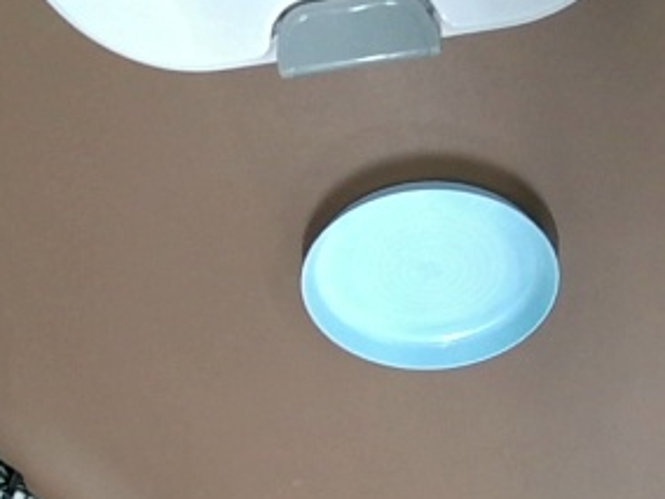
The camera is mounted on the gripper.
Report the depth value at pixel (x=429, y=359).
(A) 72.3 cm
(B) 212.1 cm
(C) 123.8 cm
(A) 72.3 cm
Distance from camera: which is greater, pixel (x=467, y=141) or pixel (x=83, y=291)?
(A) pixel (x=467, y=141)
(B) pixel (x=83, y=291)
(B) pixel (x=83, y=291)
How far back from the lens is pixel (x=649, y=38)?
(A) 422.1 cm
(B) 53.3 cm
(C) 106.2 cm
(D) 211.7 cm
(B) 53.3 cm
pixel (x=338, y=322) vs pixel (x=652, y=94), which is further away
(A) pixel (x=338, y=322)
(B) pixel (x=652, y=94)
(A) pixel (x=338, y=322)
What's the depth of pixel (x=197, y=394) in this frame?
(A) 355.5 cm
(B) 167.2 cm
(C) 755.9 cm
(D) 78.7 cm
(D) 78.7 cm
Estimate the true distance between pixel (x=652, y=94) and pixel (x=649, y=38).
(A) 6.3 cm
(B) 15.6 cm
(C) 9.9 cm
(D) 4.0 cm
(D) 4.0 cm
